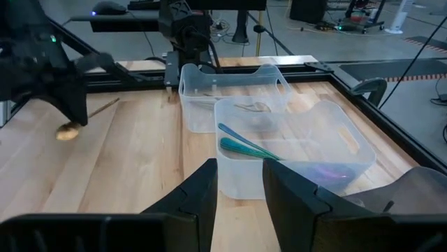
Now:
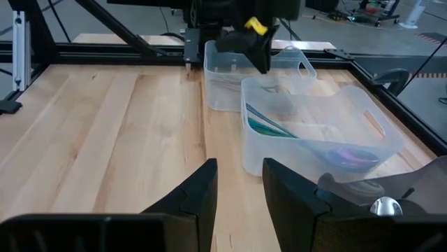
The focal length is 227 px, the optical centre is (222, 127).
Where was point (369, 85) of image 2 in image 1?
[349, 95]
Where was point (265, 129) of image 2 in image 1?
[242, 149]
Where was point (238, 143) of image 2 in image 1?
hidden
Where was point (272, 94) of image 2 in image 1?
[250, 112]
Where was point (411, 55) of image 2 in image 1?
[399, 59]
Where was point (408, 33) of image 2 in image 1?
[394, 38]
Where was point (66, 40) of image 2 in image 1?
hidden
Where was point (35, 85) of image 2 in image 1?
[14, 119]
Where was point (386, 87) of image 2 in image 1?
[366, 96]
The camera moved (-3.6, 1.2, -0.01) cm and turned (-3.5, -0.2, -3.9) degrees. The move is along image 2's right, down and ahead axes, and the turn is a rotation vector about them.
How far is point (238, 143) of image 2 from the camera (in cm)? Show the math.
In image 1: hidden, so can't triangulate
Depth by eye ≈ 36.5 cm
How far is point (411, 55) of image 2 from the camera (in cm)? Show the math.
In image 1: (399, 59)
Lens distortion: small
Without the rotation = (399, 59) rotated by (3.5, 0.2, 3.9) degrees = (408, 56)
Disparity in x = 408 - 411 = -3 px, too small to triangulate
Depth by eye ≈ 284.0 cm
